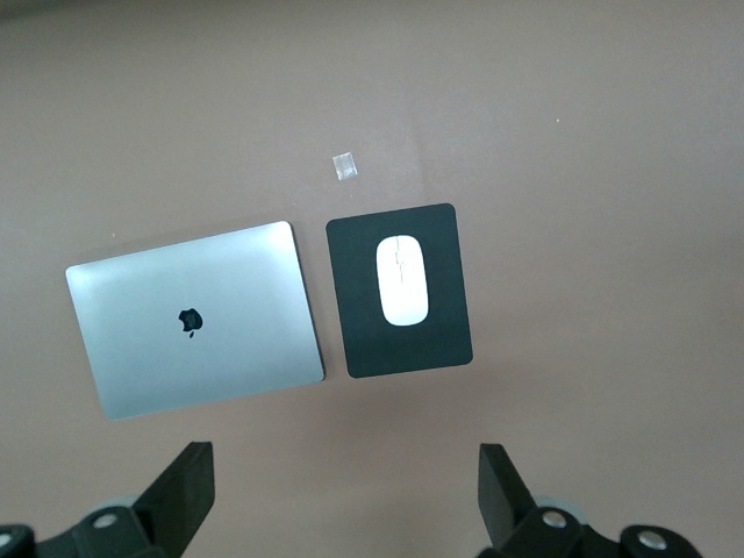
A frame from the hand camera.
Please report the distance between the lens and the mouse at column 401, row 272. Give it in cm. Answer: 57.0 centimetres
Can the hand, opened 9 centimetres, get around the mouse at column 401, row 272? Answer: Yes
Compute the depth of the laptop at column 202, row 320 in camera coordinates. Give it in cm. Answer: 57.8 centimetres
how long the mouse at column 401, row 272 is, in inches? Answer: 4.4 inches
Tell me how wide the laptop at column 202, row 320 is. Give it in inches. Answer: 8.2 inches
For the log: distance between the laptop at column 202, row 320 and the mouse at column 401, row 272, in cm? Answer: 26.2 centimetres
